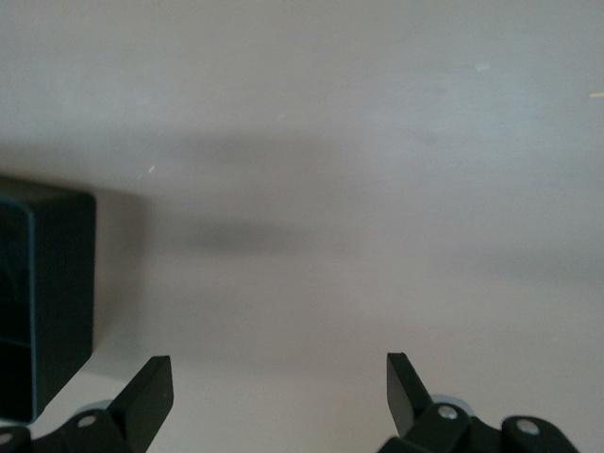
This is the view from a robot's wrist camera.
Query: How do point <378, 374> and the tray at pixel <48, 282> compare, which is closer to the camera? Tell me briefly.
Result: Closer: the tray at pixel <48, 282>
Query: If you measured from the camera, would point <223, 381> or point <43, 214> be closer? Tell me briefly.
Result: Point <43, 214>.
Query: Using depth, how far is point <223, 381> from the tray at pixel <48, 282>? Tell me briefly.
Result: About 232 millimetres.
